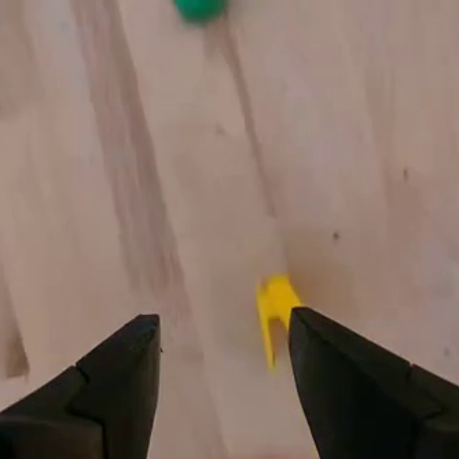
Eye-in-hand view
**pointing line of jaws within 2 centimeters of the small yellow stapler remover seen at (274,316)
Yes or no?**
no

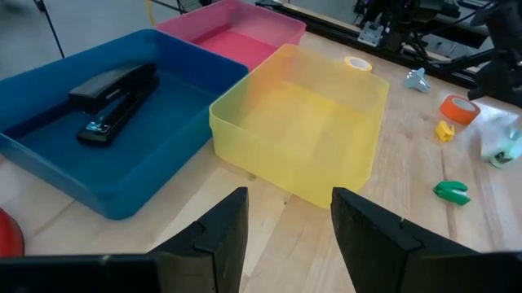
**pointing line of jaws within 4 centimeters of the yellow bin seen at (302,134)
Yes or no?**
no

